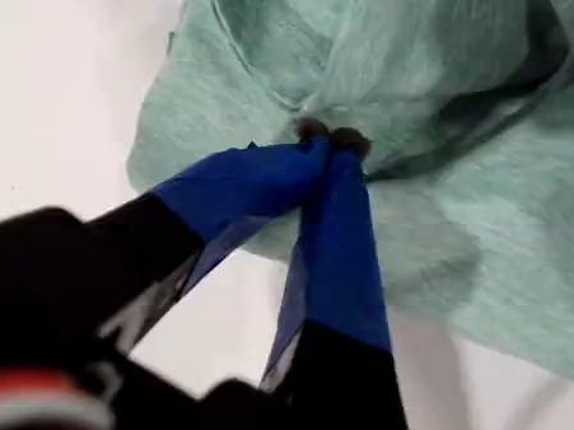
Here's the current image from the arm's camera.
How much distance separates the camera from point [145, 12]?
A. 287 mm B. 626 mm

A.

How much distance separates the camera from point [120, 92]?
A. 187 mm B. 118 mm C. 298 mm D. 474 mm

C.

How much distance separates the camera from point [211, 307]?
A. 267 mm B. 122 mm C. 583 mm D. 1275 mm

A.

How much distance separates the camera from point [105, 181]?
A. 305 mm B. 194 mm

A.

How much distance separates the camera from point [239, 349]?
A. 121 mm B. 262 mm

B.

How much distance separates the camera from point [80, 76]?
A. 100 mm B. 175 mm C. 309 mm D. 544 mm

C.

